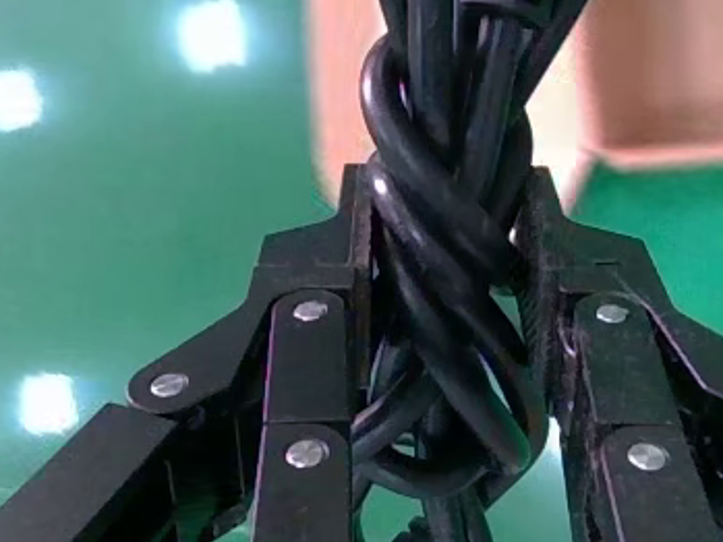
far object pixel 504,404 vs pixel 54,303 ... pixel 54,303
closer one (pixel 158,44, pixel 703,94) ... pixel 703,94
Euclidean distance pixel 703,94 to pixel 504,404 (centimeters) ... 33.9
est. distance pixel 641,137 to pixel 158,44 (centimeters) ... 40.8
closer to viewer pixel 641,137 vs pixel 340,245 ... pixel 340,245
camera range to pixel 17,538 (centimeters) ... 9.3
